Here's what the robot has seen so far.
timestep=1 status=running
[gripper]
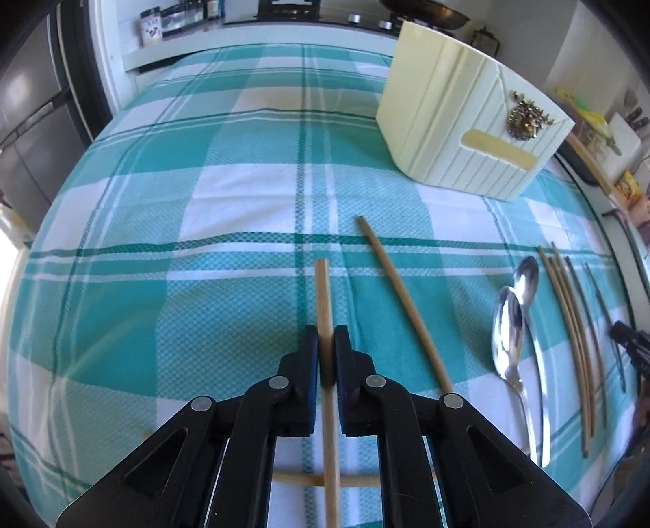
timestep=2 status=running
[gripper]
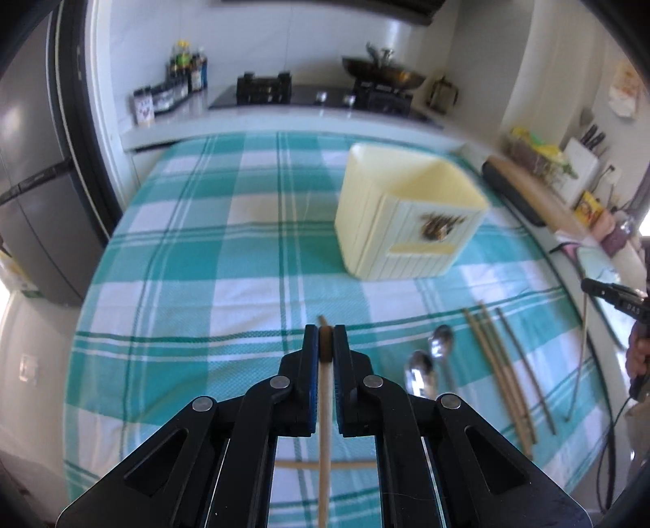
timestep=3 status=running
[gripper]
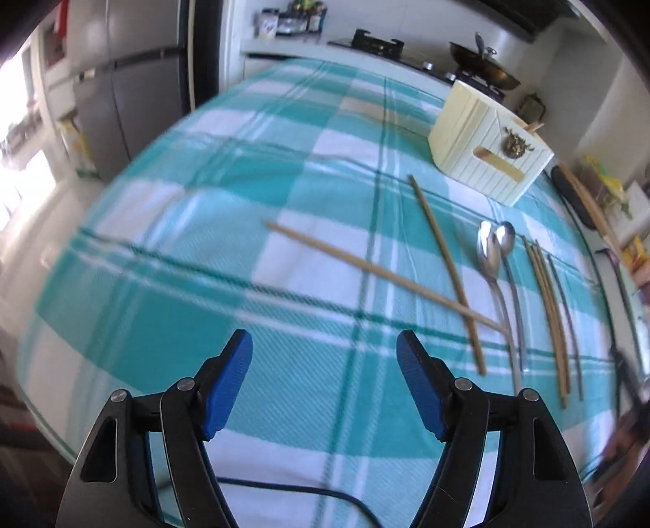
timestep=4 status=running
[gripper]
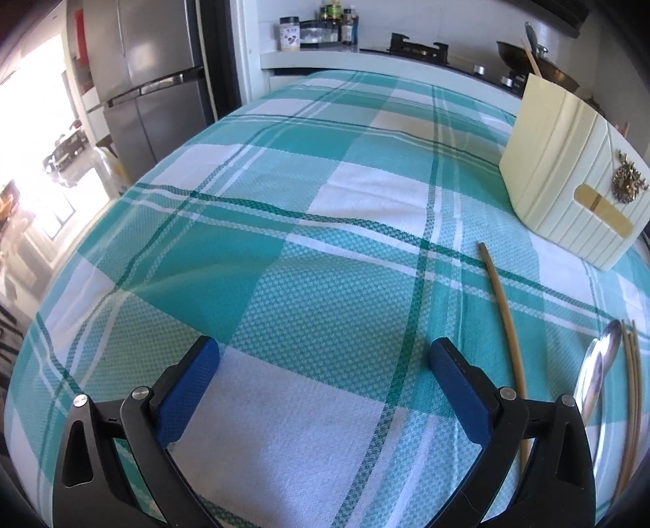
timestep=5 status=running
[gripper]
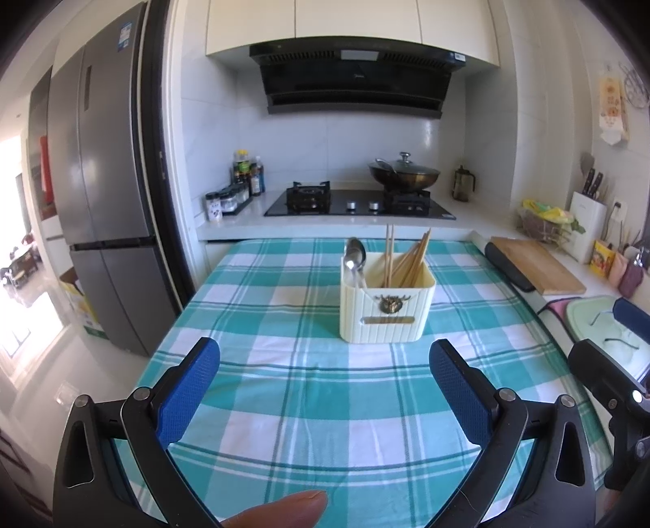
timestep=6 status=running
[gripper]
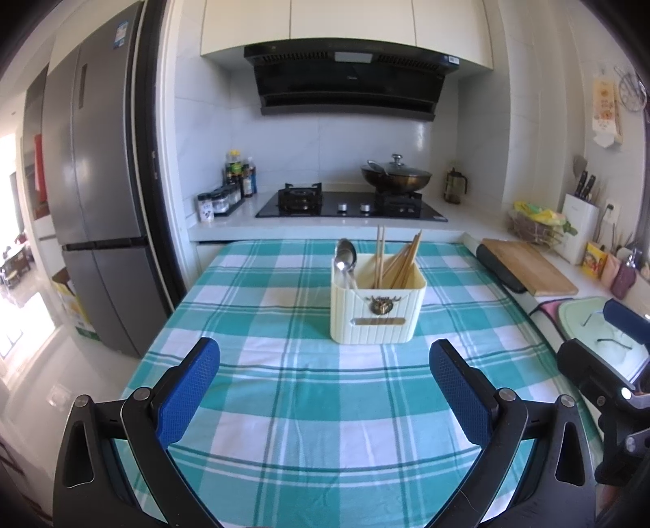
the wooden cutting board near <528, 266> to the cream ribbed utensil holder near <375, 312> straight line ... 0.522 metres.
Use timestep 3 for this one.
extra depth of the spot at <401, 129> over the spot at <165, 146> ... 0.121 metres.
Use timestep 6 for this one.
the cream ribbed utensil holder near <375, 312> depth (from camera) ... 0.408 metres.
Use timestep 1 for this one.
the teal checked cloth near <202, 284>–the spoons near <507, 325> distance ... 0.185 metres.
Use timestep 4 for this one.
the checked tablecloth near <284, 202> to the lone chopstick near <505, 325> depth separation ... 0.057 metres.
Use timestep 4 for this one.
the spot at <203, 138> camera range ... 0.249 metres.
